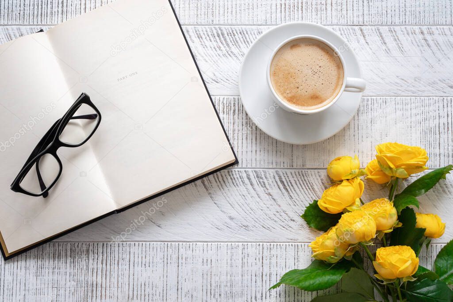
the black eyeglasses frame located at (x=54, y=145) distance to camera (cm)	57
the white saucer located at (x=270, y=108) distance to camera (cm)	58
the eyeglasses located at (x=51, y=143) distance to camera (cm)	56
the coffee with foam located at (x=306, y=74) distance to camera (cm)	55
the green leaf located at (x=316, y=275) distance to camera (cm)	55
